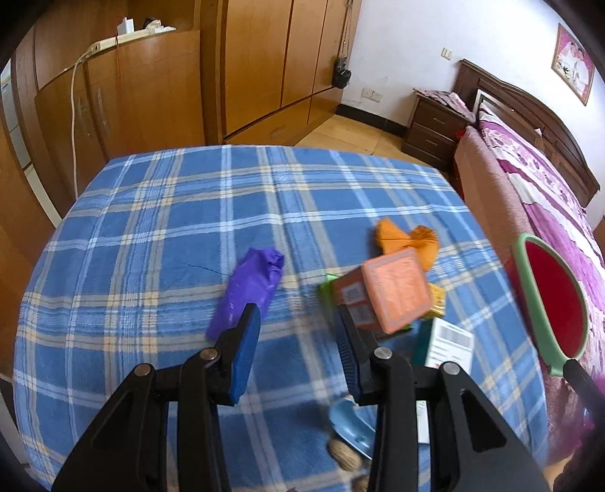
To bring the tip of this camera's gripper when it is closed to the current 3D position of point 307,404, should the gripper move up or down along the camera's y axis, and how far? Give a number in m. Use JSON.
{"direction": "down", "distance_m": 0.063}

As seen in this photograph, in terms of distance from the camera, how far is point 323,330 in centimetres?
16.0

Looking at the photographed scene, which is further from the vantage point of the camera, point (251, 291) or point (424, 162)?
point (424, 162)

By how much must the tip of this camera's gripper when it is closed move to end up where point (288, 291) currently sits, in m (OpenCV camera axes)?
(-0.008, -0.003, 0.044)

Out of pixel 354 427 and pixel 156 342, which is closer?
pixel 354 427

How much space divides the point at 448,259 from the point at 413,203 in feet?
0.290

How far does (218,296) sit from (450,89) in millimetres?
2190

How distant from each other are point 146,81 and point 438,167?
191.6 cm

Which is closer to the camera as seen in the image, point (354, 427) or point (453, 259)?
point (354, 427)

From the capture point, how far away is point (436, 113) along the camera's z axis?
1250 millimetres

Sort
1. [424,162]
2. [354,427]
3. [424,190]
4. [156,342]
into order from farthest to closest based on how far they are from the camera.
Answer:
[424,162], [424,190], [156,342], [354,427]

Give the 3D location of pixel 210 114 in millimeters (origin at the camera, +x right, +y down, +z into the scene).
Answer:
(-295, -450, 635)

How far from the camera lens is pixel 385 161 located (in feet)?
1.080

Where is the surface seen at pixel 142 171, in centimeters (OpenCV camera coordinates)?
(-20.8, -10.5, 24.5)

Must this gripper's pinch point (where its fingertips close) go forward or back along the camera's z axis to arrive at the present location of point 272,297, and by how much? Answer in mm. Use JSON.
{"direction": "forward", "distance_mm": 40}

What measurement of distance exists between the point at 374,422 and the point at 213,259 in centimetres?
17.4

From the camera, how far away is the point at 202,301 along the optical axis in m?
0.160

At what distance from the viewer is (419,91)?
1.301m

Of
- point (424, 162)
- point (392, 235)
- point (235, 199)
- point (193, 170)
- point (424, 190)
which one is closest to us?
point (392, 235)

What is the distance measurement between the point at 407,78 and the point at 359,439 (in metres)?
2.191

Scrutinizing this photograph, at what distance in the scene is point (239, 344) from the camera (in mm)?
83

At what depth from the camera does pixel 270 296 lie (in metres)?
0.158

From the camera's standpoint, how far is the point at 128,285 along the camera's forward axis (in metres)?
0.154

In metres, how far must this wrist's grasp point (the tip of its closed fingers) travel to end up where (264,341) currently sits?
0.041

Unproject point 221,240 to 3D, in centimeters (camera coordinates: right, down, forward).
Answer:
(-6.8, -0.9, 19.6)

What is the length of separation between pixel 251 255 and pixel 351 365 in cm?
10.8

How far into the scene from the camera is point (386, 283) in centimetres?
12.6
